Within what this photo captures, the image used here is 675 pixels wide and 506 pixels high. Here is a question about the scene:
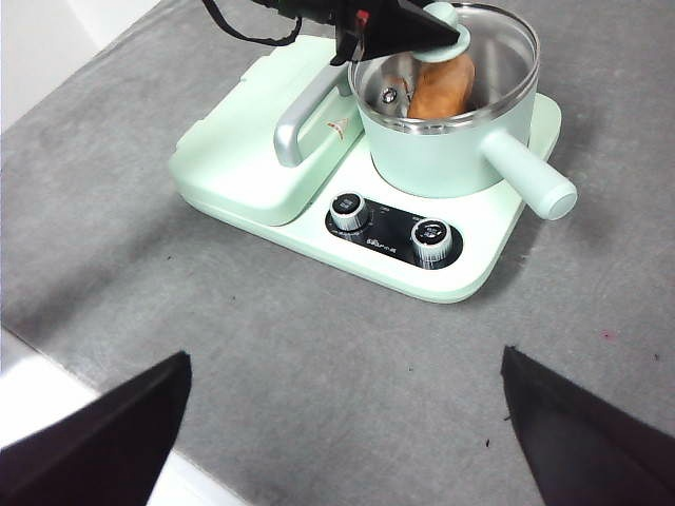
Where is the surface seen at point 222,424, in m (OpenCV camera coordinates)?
(-0.109, 0.152, 0.419)

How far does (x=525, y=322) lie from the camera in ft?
1.352

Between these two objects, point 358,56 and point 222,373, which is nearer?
point 358,56

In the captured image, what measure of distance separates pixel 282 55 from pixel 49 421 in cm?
46.8

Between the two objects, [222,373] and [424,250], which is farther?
[222,373]

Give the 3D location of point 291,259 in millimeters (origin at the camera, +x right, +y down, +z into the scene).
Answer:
(-58, 9, 506)

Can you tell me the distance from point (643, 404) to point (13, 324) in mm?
628

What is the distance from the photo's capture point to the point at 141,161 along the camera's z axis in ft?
2.165

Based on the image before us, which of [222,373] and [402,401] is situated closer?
[402,401]

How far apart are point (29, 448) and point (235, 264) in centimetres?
44.7

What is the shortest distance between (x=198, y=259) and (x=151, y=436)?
0.452 m

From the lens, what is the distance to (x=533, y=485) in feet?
1.123

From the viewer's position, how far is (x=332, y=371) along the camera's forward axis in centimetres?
42.5

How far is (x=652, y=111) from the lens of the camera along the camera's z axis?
1.687 feet

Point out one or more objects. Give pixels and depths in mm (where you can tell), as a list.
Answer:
- steamer (443, 148): 384 mm
- orange-brown potato (442, 86): 400 mm
- glass lid (517, 43)

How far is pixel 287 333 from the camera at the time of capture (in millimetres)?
456

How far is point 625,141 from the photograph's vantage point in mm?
499

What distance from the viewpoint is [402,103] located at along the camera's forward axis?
41.8 cm
